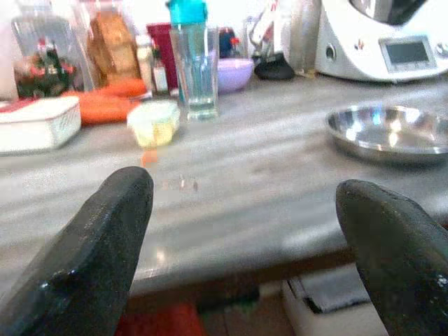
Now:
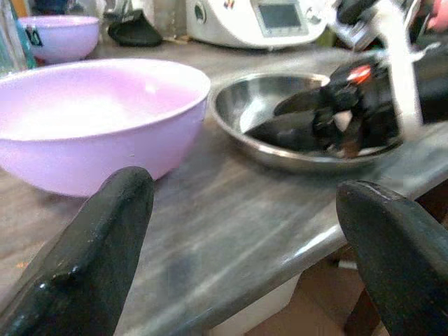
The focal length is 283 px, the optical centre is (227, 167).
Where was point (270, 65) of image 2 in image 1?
[394, 96]
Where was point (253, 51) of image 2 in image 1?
[376, 84]
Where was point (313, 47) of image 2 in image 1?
[441, 79]
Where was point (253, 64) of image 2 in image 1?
[377, 94]
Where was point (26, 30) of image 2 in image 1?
hidden
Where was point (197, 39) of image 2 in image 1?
[325, 74]
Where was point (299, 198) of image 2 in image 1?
[419, 186]
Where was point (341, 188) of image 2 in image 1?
on the gripper
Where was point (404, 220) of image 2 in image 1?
on the gripper
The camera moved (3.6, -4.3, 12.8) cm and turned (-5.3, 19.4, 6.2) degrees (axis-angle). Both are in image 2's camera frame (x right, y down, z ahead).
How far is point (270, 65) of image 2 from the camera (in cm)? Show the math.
In image 1: (394, 96)
Lens distortion: small
Without the rotation = (394, 96) rotated by (5.3, -19.4, -6.2) degrees = (277, 66)
Shift in x = 277 - 270 = 7 px, too small to triangulate
Estimated depth ≈ 47.6 cm
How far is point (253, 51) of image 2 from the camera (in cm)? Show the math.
In image 1: (376, 84)
Lens distortion: small
Without the rotation = (376, 84) rotated by (5.3, -19.4, -6.2) degrees = (261, 55)
Shift in x = 261 - 253 = 8 px, too small to triangulate
Estimated depth ≈ 56.6 cm
